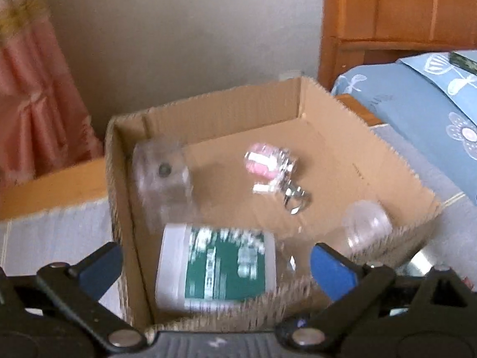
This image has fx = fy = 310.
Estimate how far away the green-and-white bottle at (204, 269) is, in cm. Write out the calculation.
Physical span ≈ 8.3 cm
Opposite edges: (158, 266), (276, 276)
Span in the image = √((276 − 158)² + (276 − 266)²) = 118 px
Depth = focal length × physical span ÷ span in the image = 310 × 8.3 ÷ 118 = 21.8 cm
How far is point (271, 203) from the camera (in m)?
0.302
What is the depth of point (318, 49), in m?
0.929
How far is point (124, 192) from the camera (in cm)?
29.6
